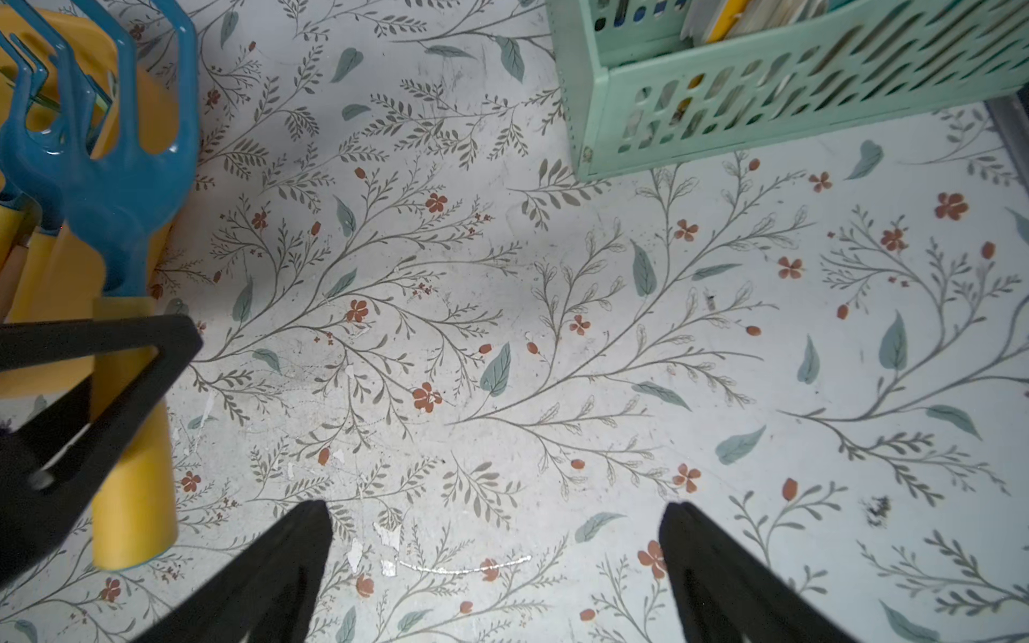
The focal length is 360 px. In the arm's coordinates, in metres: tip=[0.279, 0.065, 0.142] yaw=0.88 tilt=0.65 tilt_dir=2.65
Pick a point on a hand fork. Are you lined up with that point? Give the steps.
Hand fork: pixel (123, 193)
Where the gripper would land if lowered straight down: (534, 440)
Gap right in the picture ≈ -0.167 m
Gap up in the picture ≈ 0.106 m
Picture right, in the arm's axes = (cos(yaw), sin(yaw)) = (cos(0.88), sin(0.88)) = (0.637, 0.771)
Picture up, in the arm's axes = (-sin(yaw), cos(yaw)) = (-0.771, 0.637)
Move = gap right × picture right + gap up × picture up = -0.167 × (0.637, 0.771) + 0.106 × (-0.771, 0.637) = (-0.188, -0.061) m
New position = tip + move = (0.279, 0.065) + (-0.188, -0.061) = (0.091, 0.004) m
Distance to move = √((-0.188)² + (-0.061)²) = 0.198 m
Lined up (within 0.02 m)? 0.198 ≥ 0.02, so no
